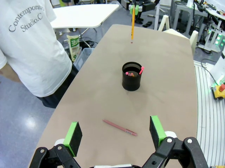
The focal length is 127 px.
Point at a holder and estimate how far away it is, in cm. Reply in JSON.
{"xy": [131, 77], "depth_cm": 48.2}
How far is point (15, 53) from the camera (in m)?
0.44
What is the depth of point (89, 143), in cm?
43.2
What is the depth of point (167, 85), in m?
0.56
